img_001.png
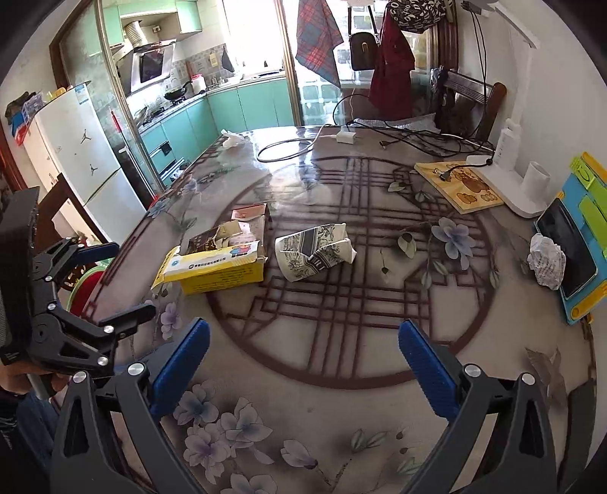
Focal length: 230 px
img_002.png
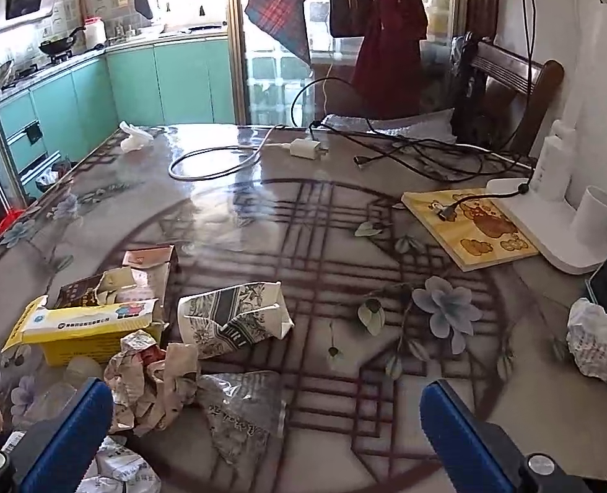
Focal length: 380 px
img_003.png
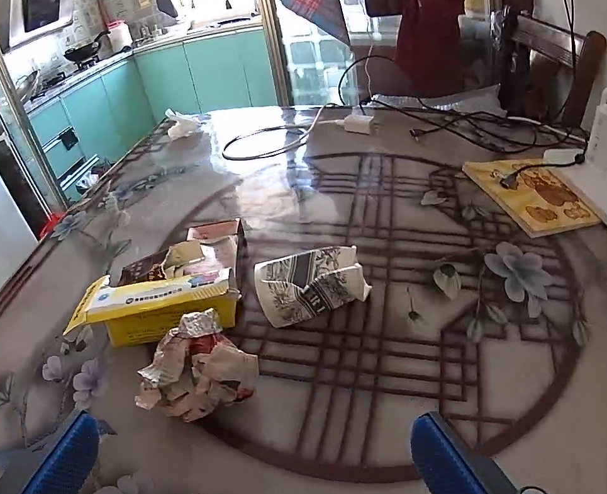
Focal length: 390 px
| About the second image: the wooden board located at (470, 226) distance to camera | 44.8 cm |
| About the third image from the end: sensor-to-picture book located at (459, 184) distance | 34.9 cm |
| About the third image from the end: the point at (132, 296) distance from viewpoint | 29.1 cm |
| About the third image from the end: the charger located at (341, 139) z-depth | 50.0 cm |
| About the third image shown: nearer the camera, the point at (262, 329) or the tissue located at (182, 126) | the point at (262, 329) |
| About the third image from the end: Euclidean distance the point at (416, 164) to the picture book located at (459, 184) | 9.6 cm |
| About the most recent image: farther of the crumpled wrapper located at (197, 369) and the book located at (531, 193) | the book |
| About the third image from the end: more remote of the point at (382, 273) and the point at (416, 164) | the point at (416, 164) |
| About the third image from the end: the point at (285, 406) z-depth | 18.4 cm |
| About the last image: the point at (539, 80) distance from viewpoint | 73.3 cm |
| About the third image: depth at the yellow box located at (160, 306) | 26.1 cm |
